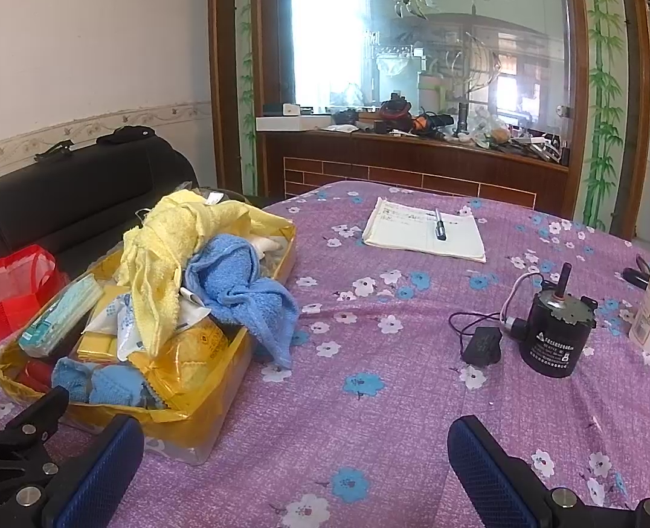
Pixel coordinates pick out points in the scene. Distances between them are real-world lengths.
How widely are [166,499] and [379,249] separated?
15.71 inches

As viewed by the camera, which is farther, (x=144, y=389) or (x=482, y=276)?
(x=482, y=276)

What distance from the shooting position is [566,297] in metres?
0.279

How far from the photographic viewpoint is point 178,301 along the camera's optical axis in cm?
21.4

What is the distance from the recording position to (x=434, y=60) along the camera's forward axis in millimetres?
1249

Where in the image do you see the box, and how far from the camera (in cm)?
(210, 405), 18.6 cm

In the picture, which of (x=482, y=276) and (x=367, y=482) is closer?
(x=367, y=482)

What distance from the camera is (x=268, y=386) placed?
25.6 cm

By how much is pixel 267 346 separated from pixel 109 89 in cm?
158.8

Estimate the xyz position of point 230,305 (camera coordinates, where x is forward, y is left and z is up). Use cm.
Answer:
(24.6, 6.4, -2.8)

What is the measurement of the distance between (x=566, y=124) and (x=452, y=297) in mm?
1155

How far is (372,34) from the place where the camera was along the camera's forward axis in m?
1.330

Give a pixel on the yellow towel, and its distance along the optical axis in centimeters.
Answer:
(162, 255), 23.6 centimeters

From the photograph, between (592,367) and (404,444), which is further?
(592,367)

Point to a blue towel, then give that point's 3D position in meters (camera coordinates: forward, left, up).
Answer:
(247, 285), at (0.265, 0.056, -0.015)

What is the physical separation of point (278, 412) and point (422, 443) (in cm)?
9.8

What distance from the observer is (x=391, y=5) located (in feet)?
4.016

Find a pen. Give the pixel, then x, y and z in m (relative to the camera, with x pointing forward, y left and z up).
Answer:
(441, 230), at (0.552, -0.179, 0.054)

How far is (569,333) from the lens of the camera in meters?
0.247

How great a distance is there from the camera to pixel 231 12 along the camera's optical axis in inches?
57.18

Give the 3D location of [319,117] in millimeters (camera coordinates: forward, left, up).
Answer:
(1442, 13, 604)

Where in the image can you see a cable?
[504,307]
